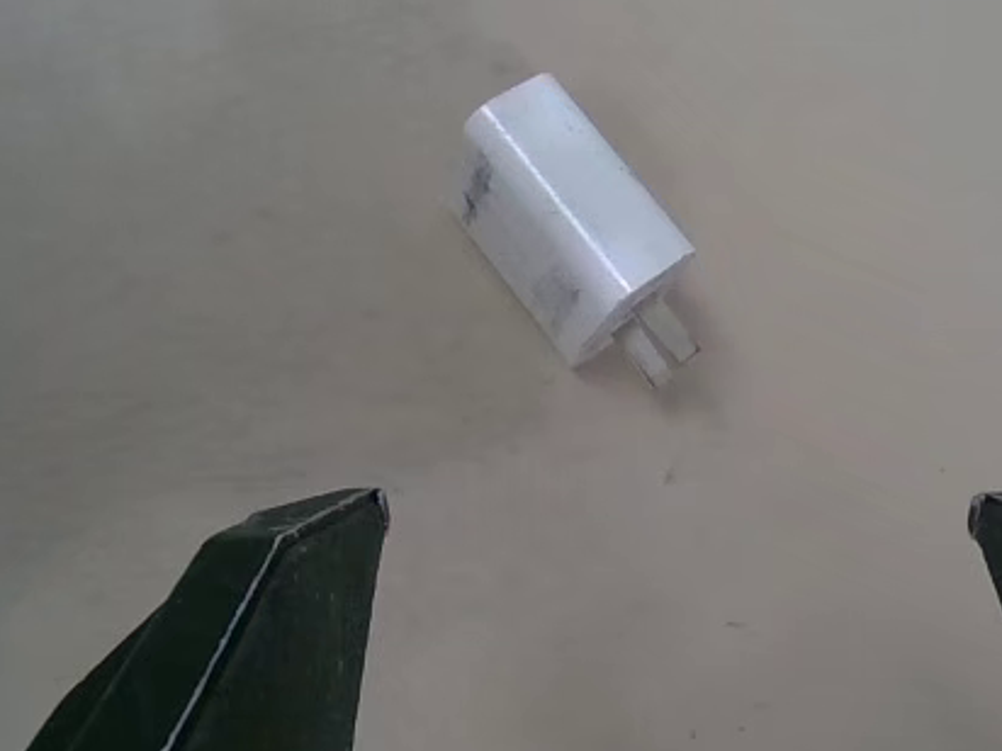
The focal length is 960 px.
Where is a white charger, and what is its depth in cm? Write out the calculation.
Location: (555, 210)
Edges: (479, 111), (678, 366)
Size in pixels = √((678 − 479)² + (366 − 111)²) = 323 px
True size ≈ 6.6 cm
Depth = focal length × true size ÷ size in pixels = 960 × 6.6 ÷ 323 = 19.6 cm
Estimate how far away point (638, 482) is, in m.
0.196
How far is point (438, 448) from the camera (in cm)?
19.0
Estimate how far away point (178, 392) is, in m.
0.180
